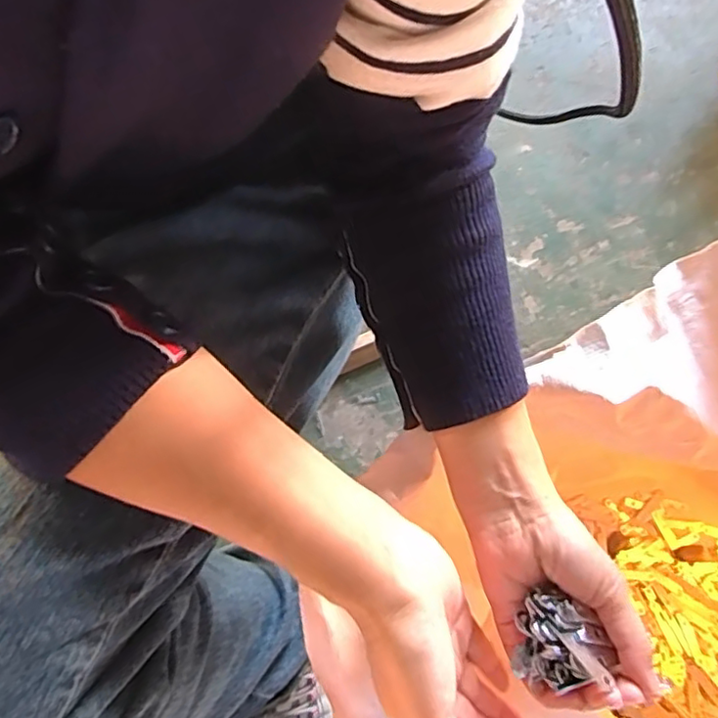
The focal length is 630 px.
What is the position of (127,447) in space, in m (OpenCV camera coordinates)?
(-0.090, 0.035, 0.244)

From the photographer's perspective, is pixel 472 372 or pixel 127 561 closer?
pixel 127 561

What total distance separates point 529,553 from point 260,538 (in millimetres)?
136

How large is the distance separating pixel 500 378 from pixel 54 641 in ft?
0.741

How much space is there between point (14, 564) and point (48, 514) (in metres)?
0.022

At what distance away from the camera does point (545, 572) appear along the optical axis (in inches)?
12.38

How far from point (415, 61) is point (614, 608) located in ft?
0.873

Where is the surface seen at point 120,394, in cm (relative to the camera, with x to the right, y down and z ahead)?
(-9.2, 1.4, 24.2)

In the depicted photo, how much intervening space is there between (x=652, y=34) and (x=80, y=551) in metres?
0.954

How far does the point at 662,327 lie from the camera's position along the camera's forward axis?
0.412 m

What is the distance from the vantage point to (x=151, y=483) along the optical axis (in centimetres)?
24.9

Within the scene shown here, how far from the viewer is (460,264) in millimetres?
301

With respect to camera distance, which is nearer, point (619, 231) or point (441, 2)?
point (441, 2)

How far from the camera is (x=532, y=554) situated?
1.015 ft

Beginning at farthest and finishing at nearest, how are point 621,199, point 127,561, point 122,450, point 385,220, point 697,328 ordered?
point 621,199
point 697,328
point 385,220
point 127,561
point 122,450

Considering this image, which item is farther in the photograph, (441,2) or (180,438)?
(180,438)

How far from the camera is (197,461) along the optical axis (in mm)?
252

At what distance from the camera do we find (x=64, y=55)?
178mm

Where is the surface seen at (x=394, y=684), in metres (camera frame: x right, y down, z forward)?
(0.015, 0.137, 0.264)

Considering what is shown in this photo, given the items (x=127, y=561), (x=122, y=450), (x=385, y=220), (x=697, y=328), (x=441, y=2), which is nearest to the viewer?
(x=441, y=2)

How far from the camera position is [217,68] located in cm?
19.1

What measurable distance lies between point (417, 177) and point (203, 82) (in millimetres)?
116

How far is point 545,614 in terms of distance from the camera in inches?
12.25
